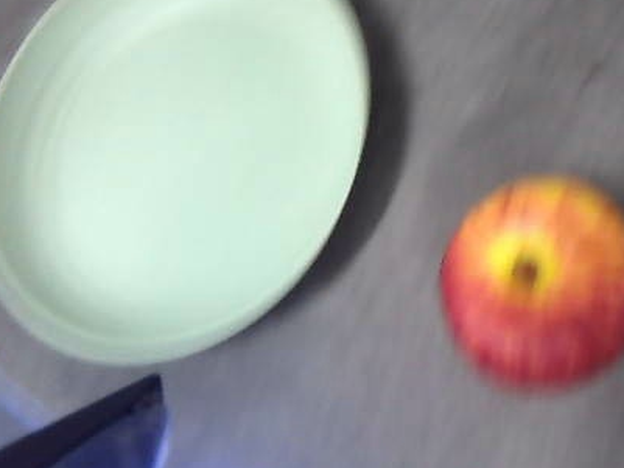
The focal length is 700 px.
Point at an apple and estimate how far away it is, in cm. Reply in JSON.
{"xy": [540, 277], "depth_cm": 22.8}
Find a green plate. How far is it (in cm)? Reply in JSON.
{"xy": [167, 157], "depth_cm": 34.7}
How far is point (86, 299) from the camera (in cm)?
32.9
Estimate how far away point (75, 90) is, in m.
0.365
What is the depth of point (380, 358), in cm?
30.3
